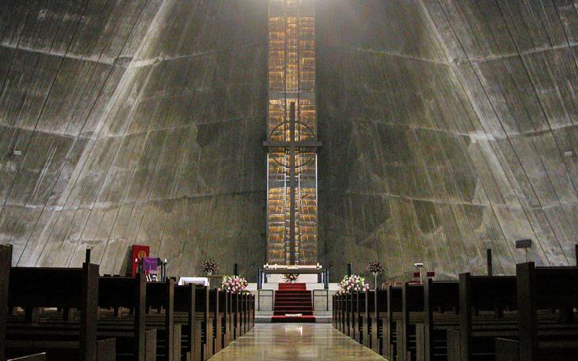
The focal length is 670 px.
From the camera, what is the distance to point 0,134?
1169 centimetres

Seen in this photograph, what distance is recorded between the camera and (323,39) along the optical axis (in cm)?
1864

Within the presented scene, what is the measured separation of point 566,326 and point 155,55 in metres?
12.9

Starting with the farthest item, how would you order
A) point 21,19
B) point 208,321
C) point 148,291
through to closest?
point 21,19 → point 208,321 → point 148,291

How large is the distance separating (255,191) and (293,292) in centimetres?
340

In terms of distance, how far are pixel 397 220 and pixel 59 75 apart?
9592mm

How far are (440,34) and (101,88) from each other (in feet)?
23.1

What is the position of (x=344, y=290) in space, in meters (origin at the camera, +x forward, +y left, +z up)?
(14.41, -1.18, -2.36)

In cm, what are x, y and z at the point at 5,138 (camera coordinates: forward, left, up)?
(1180, 499, 73)

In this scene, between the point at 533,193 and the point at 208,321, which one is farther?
the point at 533,193

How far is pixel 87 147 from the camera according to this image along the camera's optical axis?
14070mm

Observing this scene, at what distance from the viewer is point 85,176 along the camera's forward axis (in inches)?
584

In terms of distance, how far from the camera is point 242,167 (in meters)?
18.5

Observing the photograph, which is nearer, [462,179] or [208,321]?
[208,321]

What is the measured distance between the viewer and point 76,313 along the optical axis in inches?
258

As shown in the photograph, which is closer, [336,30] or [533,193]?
[533,193]

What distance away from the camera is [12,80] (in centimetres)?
1121

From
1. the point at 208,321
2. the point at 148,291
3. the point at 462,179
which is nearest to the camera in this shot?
the point at 148,291

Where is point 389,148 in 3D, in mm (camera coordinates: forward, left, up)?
(17781, -2660, 838)

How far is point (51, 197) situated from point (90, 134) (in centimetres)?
152

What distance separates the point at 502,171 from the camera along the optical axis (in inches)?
577

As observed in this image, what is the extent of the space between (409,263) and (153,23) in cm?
884

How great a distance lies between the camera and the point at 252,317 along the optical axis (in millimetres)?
12453
